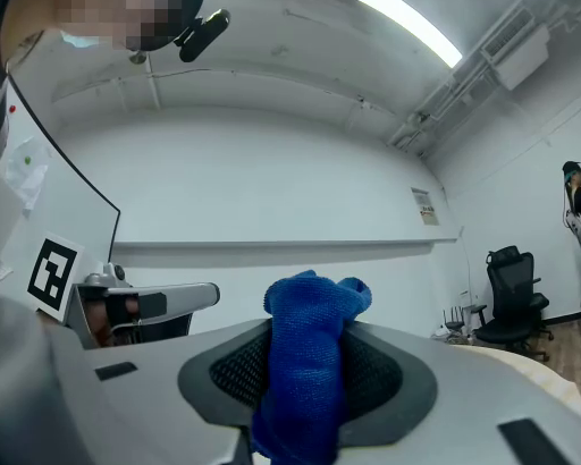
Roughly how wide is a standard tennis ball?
A standard tennis ball is about 6.7 centimetres across.
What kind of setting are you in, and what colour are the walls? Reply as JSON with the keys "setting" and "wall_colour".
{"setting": "indoor room", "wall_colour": "white"}
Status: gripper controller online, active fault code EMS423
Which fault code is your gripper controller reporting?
EMS423
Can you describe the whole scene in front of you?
I'm in a white-walled room with a long bright ceiling light, and my gripper is holding a rolled or bunched blue cloth. A black office chair stands on the right, and a board with a black-and-white square marker is on the left. Part of a person's head, wearing something dark, shows at the top left.
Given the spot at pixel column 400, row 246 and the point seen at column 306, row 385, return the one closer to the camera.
The nearer one is the point seen at column 306, row 385.
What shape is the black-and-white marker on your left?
It is square.
